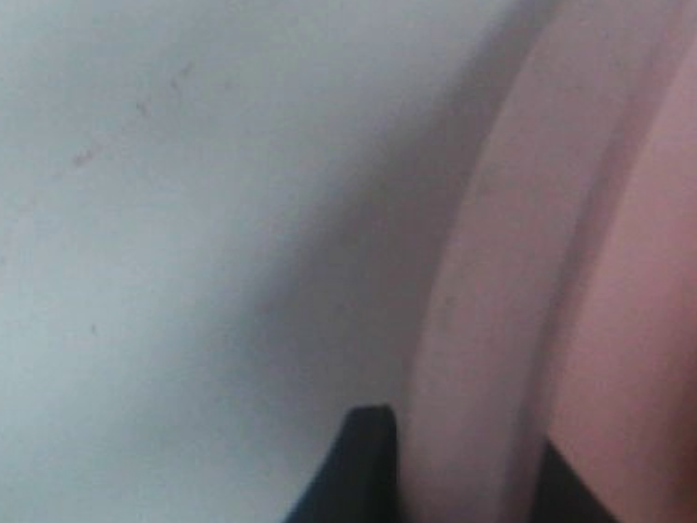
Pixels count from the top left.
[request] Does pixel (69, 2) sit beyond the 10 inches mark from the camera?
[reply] No.
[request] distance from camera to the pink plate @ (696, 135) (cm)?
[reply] 13.9 centimetres.
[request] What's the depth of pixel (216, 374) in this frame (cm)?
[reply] 16.1 centimetres.
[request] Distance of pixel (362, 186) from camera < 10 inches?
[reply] Yes.
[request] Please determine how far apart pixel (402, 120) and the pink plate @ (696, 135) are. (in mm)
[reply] 49 millimetres.
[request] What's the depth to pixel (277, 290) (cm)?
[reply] 16.0 centimetres.
